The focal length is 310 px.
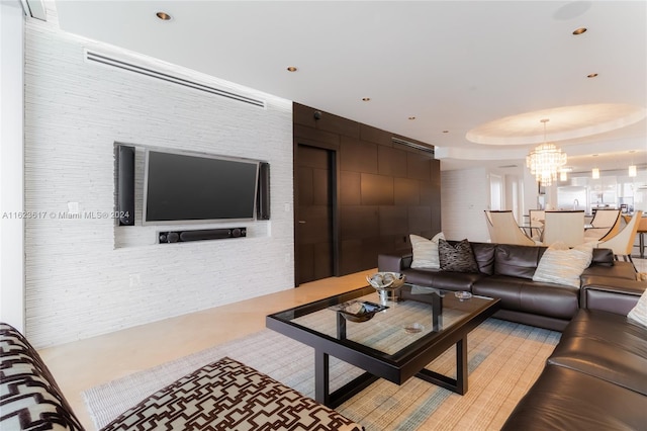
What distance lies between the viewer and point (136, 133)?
129 inches

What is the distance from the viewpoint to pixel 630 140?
23.1 ft

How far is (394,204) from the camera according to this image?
21.8 ft

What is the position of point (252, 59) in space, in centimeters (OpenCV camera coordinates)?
(-77, -168, 335)

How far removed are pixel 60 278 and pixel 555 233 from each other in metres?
6.89

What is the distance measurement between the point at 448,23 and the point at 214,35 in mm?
2115

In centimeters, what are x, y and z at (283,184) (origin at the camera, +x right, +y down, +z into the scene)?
(-60, -46, 466)

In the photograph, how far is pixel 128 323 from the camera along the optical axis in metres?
3.23

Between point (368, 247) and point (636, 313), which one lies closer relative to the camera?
point (636, 313)

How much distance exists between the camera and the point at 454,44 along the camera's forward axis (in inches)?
120

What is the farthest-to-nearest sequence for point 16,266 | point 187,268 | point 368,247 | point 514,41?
point 368,247
point 187,268
point 514,41
point 16,266

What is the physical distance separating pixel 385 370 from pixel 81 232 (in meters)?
3.06

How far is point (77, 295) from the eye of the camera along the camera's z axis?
9.64 feet

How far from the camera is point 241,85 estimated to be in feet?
13.4

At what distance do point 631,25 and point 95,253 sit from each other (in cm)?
538

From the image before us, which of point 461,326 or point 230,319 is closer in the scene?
point 461,326

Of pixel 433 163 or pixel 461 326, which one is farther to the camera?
pixel 433 163

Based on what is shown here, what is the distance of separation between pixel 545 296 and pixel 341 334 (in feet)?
7.05

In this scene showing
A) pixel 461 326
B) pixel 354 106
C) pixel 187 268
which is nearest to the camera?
pixel 461 326

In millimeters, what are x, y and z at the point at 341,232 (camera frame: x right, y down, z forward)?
(312, 294, 5484)

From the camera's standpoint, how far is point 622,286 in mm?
2326

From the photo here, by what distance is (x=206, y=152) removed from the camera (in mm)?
3793

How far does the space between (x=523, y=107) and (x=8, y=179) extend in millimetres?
6378
